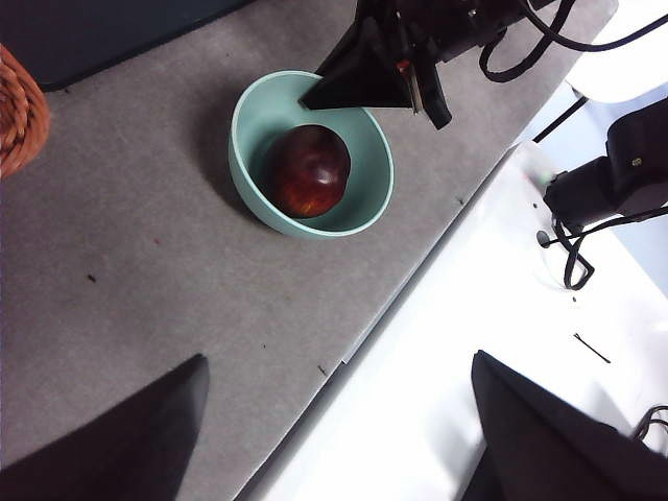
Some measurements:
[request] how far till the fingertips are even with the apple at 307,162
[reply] The approach depth from the fingertips to the apple at 307,162 is about 7.9 in.
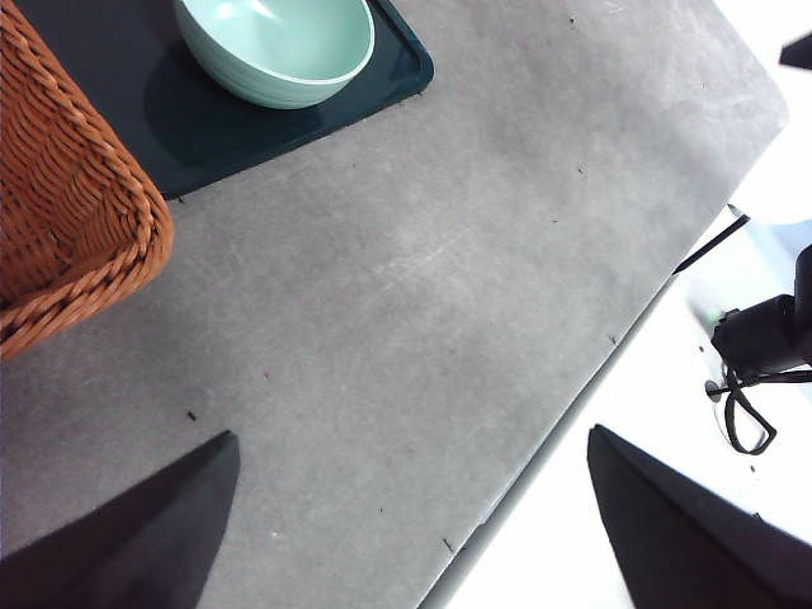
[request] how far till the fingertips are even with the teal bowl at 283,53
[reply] The approach depth from the fingertips to the teal bowl at 283,53 is about 12.7 in.
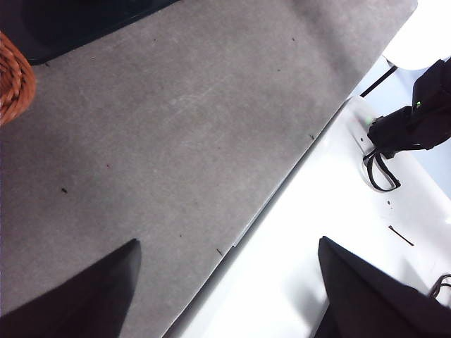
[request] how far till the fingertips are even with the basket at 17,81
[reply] The approach depth from the fingertips to the basket at 17,81 is about 5.0 in.
